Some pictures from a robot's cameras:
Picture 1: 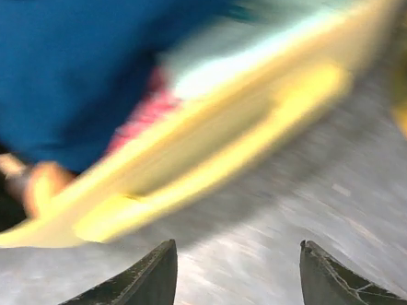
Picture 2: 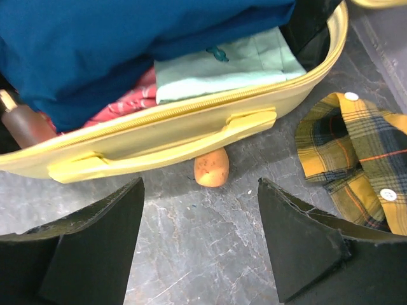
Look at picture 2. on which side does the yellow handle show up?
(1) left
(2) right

1

